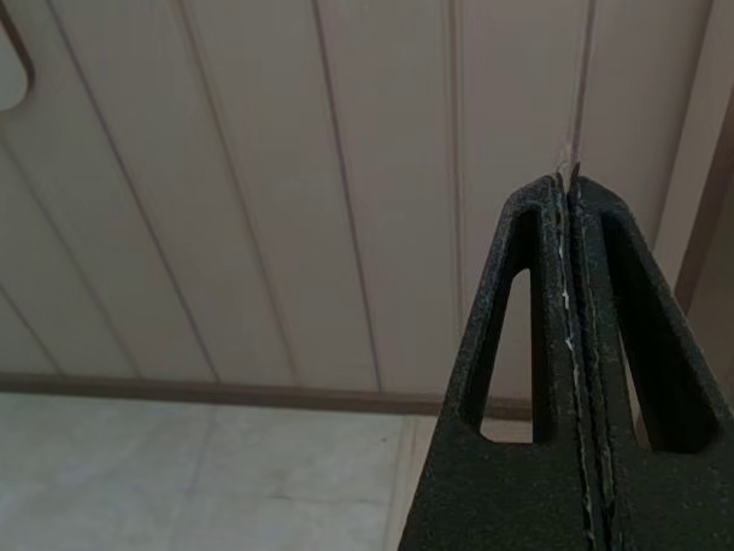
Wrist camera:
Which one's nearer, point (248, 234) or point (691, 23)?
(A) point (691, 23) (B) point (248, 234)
A
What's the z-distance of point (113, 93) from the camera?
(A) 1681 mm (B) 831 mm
B
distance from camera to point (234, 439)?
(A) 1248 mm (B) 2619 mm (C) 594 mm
A
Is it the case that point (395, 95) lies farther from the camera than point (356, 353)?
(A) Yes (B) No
B
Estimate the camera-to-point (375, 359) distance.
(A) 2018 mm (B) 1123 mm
B
